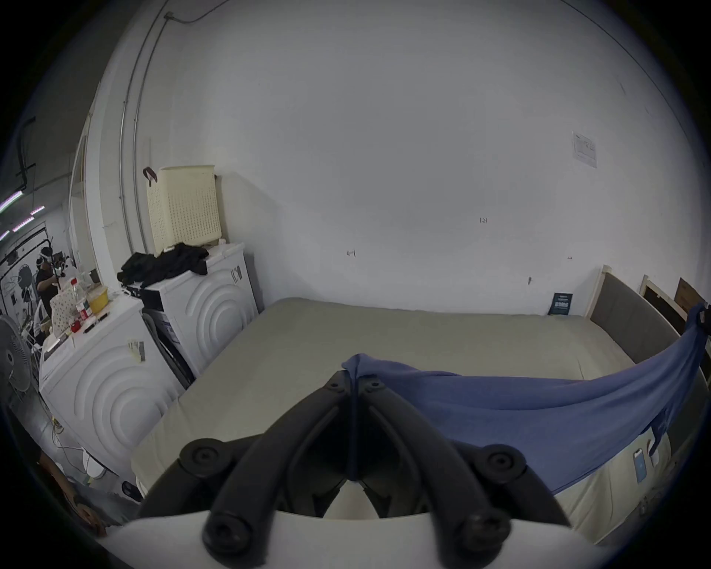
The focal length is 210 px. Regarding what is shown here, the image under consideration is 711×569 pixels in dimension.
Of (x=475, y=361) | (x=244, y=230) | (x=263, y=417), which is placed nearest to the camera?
(x=263, y=417)

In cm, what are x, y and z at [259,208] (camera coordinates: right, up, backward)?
(-54.4, 43.1, -105.1)

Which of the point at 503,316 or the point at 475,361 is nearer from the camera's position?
the point at 475,361

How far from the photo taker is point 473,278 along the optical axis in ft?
3.112

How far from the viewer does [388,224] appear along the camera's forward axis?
94.5 centimetres

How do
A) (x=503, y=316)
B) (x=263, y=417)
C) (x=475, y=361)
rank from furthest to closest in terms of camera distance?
(x=503, y=316) → (x=475, y=361) → (x=263, y=417)

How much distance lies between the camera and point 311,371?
0.678 metres

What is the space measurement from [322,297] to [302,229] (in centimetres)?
40.1

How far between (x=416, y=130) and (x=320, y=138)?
0.443 meters

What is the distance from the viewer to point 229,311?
0.948 m

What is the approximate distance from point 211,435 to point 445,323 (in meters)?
0.998

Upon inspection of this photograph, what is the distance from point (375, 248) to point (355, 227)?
14.0 centimetres

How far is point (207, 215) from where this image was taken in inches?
37.26

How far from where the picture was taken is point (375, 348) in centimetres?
78.2

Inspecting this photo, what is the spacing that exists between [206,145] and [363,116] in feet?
3.402

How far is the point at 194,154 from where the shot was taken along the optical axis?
970mm

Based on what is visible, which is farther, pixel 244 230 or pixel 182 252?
pixel 244 230

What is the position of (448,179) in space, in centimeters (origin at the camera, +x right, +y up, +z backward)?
(40.5, 46.8, -79.3)

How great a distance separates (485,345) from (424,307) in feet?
1.308

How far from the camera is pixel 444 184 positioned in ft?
2.650

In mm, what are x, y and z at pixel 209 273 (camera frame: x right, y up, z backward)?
(-670, 53, -810)

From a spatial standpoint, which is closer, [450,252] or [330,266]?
[450,252]

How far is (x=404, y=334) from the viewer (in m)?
0.846
